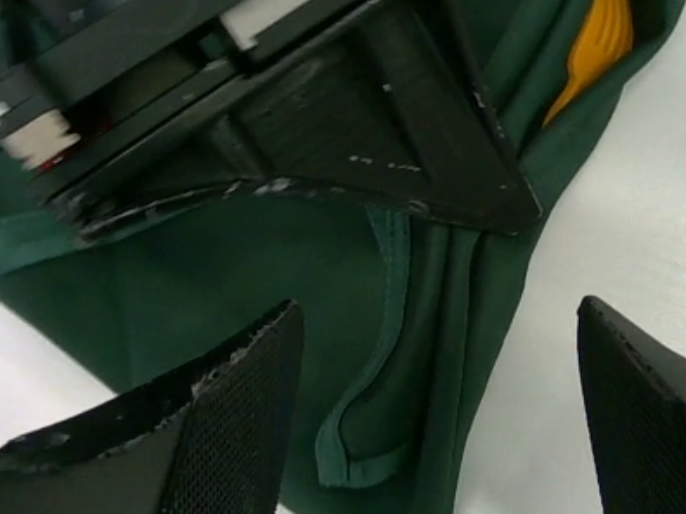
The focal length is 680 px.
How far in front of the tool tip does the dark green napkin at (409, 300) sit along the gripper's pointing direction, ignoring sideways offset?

35 millimetres

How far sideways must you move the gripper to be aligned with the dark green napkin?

8 millimetres left

